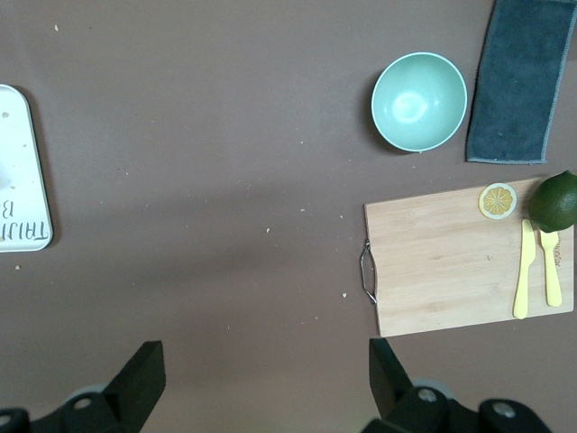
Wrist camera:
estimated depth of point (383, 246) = 57 centimetres
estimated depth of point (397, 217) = 56 centimetres
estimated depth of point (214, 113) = 54 centimetres
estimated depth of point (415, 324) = 60 centimetres
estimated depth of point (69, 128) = 55 centimetres
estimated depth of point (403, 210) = 56 centimetres
